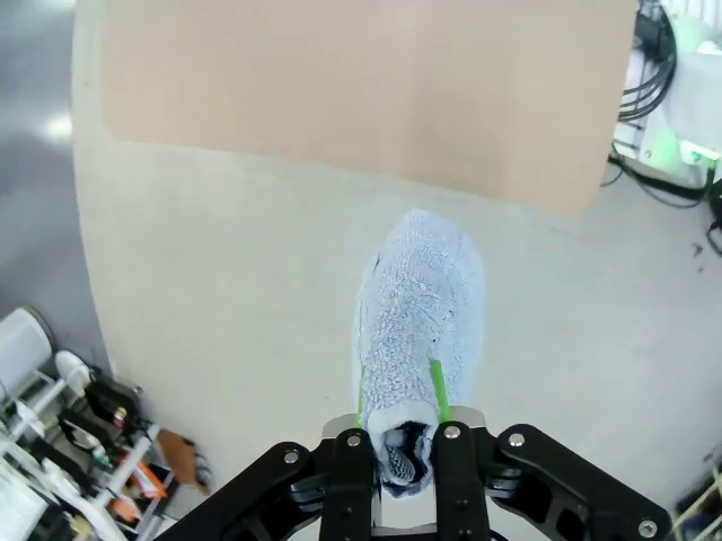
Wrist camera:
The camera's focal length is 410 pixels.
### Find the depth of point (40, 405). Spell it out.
one hundred seventy-two centimetres

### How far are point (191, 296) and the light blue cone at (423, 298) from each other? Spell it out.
one hundred sixty-six centimetres

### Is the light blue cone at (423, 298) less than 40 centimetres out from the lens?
yes

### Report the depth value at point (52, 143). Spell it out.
one hundred forty-four centimetres

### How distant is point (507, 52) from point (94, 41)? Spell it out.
one hundred sixty-three centimetres

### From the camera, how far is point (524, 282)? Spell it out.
one hundred twenty-six centimetres

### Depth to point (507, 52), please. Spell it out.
thirty-three centimetres

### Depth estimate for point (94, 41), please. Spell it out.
one hundred eighteen centimetres

